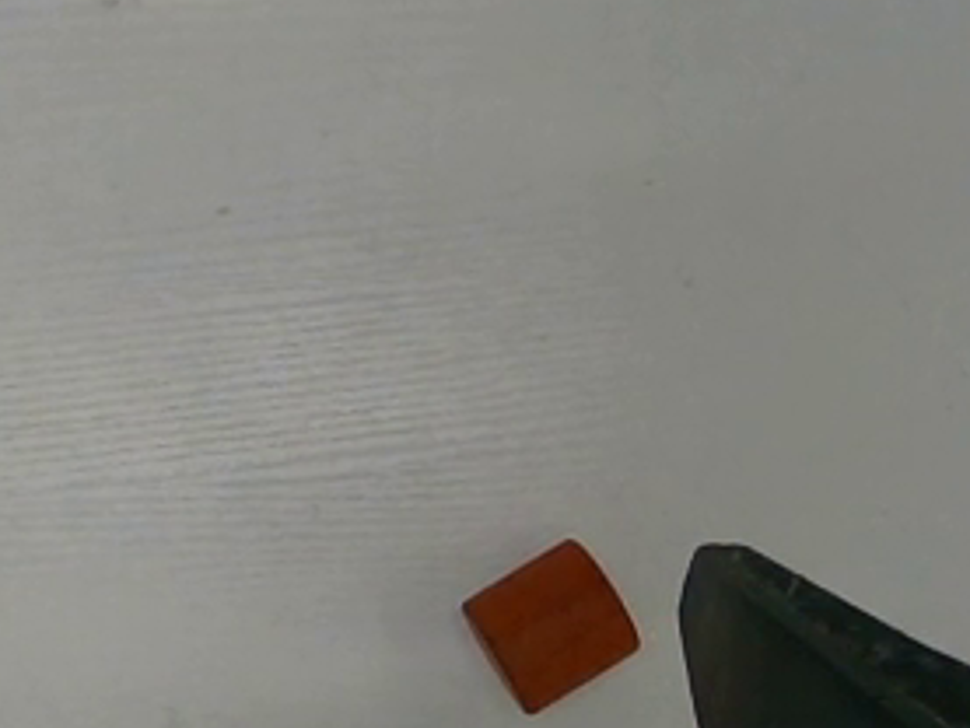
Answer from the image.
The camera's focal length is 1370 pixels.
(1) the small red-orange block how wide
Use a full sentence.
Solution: The width across the small red-orange block works out to 30 mm.
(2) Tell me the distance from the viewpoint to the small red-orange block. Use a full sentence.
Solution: The distance from the camera to the small red-orange block is 296 mm.
